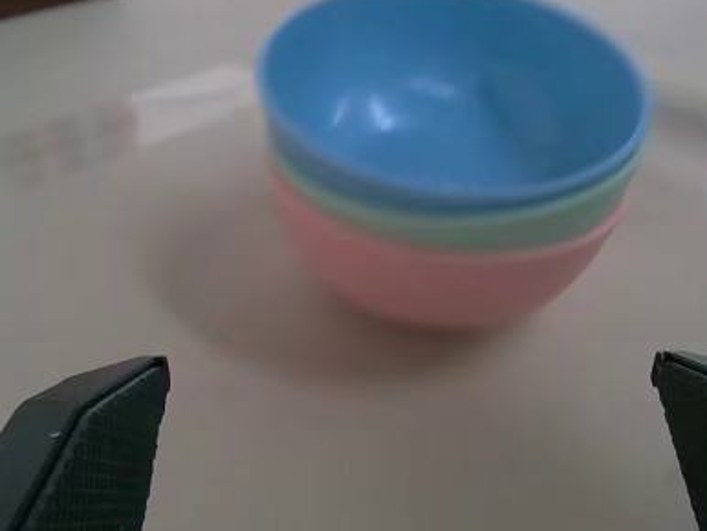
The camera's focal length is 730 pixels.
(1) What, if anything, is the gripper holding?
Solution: Nothing at all
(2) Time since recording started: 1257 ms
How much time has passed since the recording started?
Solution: 1257 ms have passed since the recording started.
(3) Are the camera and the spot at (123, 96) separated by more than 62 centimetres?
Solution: Nope
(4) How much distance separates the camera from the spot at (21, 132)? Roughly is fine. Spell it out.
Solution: Thirty-eight centimetres
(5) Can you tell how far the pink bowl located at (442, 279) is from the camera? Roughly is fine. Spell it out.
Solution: Twenty-two centimetres
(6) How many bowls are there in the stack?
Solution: Three bowls
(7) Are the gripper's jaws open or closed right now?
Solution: The gripper is open.
